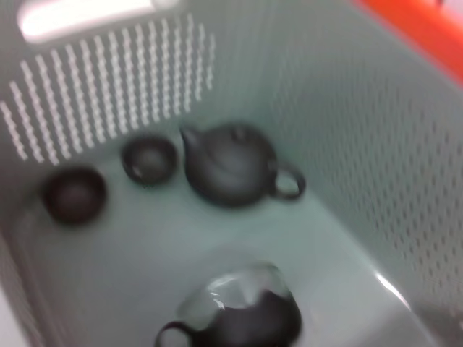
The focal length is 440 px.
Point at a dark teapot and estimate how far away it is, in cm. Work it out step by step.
Pixel: (230, 165)
Endpoints: (240, 123), (246, 204)
Apparent size = sqrt((246 - 240)^2 + (204 - 123)^2) = 81 px
Real size ≈ 6.7 cm
Depth = focal length * real size / apparent size = 440 * 6.7 / 81 = 36.4 cm
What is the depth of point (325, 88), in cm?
32.9
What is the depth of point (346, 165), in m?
0.347
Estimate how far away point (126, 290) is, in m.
0.323
